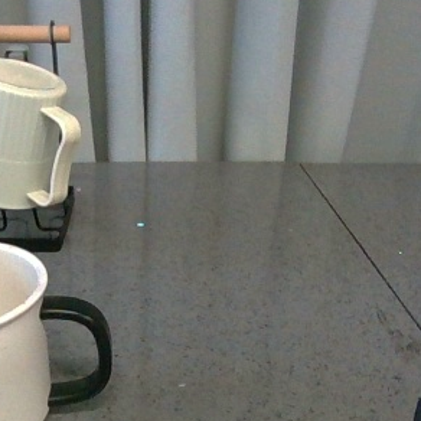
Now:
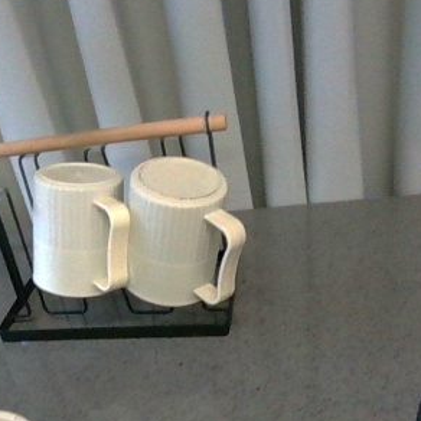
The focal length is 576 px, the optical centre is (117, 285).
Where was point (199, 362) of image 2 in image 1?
hidden
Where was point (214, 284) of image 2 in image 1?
[47, 189]
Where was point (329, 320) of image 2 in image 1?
[156, 243]
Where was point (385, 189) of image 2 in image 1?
[216, 156]
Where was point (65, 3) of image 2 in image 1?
out of view
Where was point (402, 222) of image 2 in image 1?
[228, 178]
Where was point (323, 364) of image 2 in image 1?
[148, 273]
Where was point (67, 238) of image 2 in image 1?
out of view
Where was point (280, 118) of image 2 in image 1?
[125, 73]
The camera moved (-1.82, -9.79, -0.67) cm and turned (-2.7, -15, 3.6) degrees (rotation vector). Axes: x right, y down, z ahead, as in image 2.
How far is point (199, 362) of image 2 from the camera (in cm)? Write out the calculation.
Same point in image 1: hidden, so can't triangulate
Depth by eye ≈ 47.9 cm
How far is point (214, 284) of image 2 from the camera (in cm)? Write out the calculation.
Same point in image 1: (47, 189)
Lens distortion: small
Corrected for the turn = (47, 189) rotated by (2.7, 15, -3.6) degrees = (192, 160)
Shift in y = 160 - 284 = -124 px
Pixels from centre = 160 - 285 = -125 px
Depth = (focal length · move down - pixels from centre · move ahead) / shift = (576 · (-9.79) - (-125) · (-0.67)) / (-124) = (-5639.04 - 83.75) / (-124) = -5722.79 / (-124) = 46.2 cm
